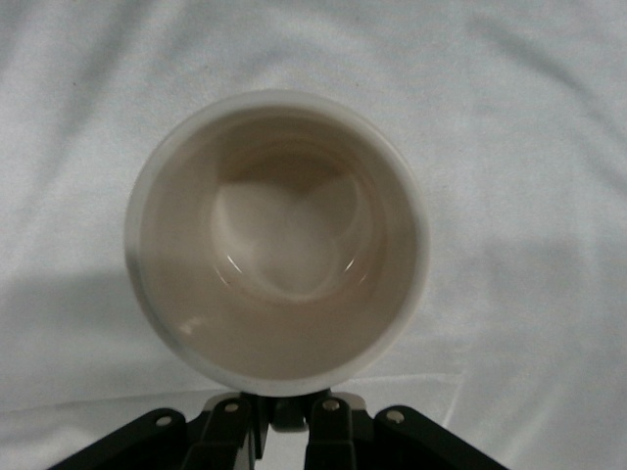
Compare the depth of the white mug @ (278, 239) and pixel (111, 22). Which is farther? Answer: pixel (111, 22)
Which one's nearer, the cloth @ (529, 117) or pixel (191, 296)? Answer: pixel (191, 296)
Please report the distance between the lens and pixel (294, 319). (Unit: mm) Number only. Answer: 174
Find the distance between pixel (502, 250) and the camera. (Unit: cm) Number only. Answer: 21.2
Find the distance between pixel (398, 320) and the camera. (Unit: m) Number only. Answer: 0.188
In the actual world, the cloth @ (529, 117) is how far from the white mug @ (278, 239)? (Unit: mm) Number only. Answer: 156
